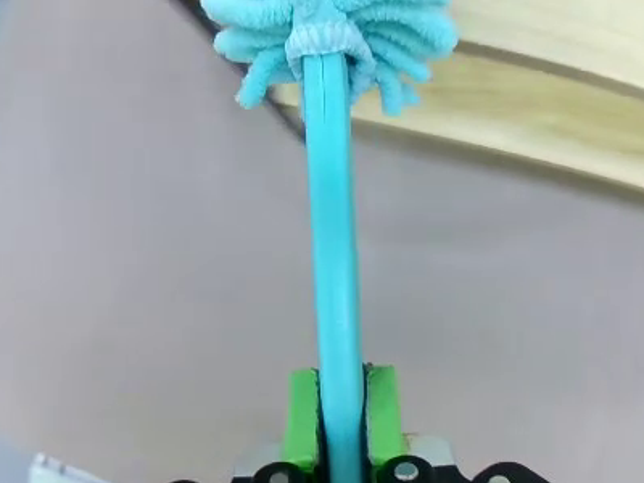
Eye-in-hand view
Query: depth from camera for the point at (541, 192)
Roughly is fine. Reply in plain English.
Result: Roughly 52 centimetres from the viewpoint.
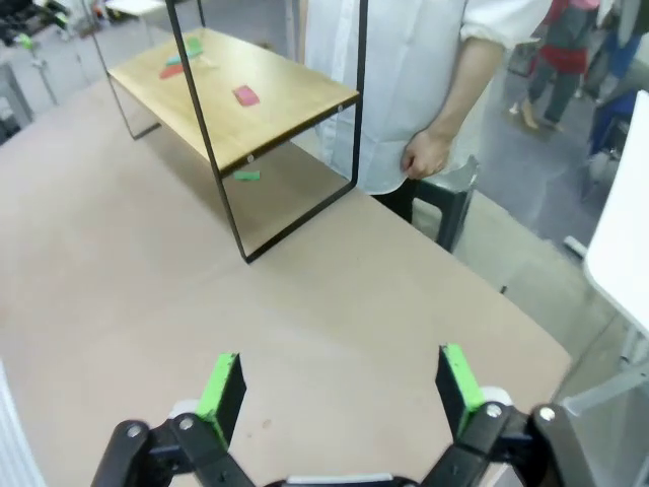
Query: depth from camera for the point at (118, 22)
Roughly is fine. Reply in plain English.
Result: Roughly 367 centimetres from the viewpoint.
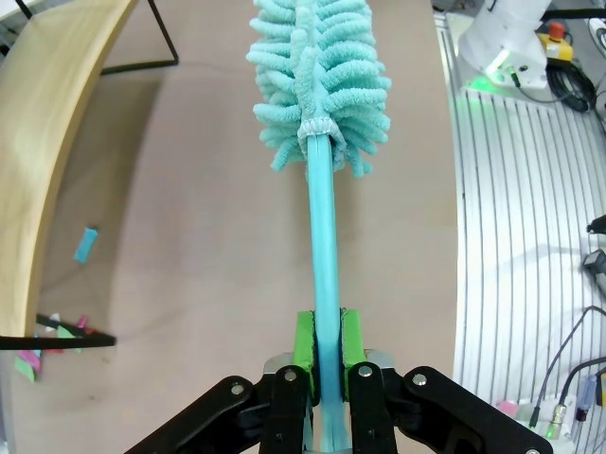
Query: depth from camera for the point at (262, 299)
Roughly is fine. Reply in plain English.
Result: Roughly 37 centimetres from the viewpoint.
